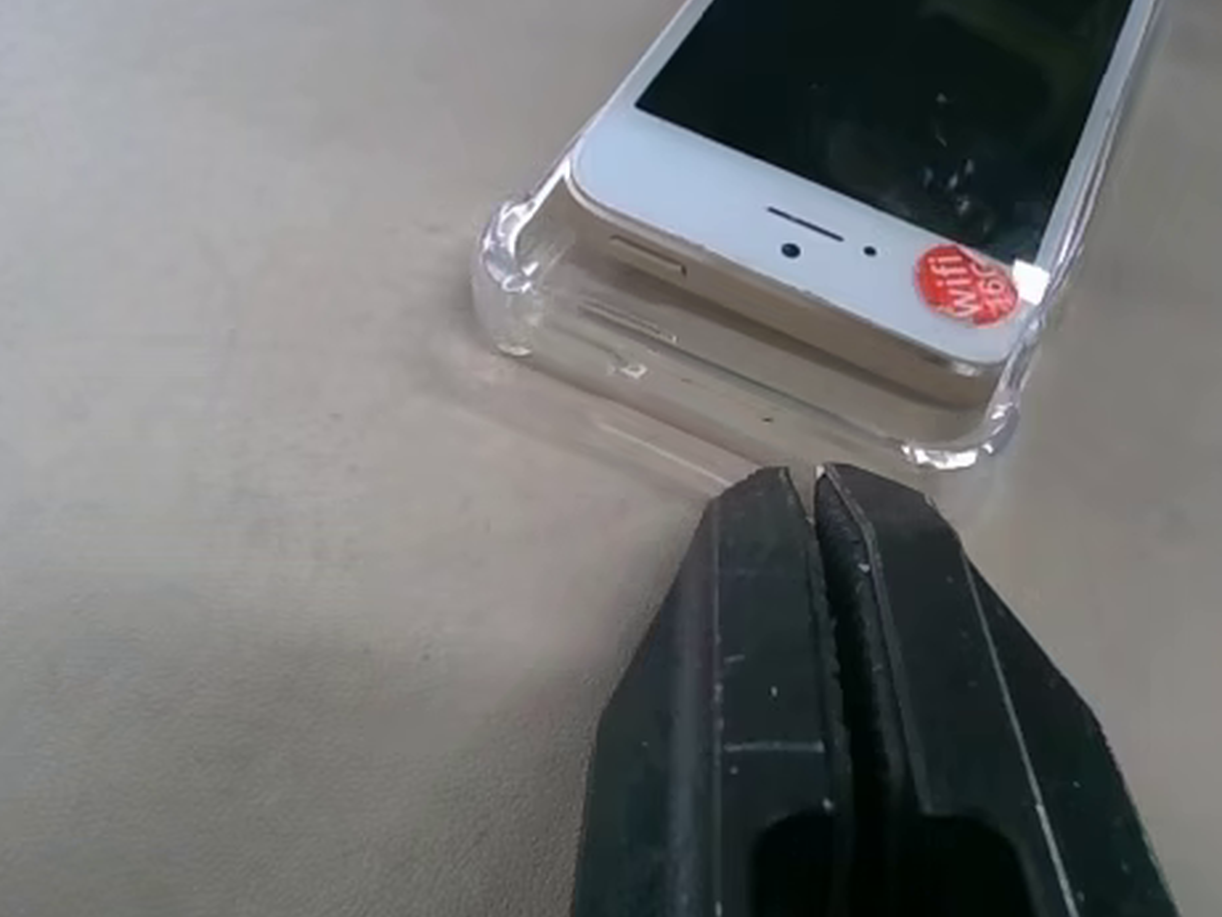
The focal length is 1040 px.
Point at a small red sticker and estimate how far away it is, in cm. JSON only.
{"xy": [963, 284], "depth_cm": 10.7}
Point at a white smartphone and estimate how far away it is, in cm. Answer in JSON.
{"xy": [852, 149], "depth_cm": 11.7}
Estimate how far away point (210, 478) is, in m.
0.10
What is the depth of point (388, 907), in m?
0.08
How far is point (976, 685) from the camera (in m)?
0.06
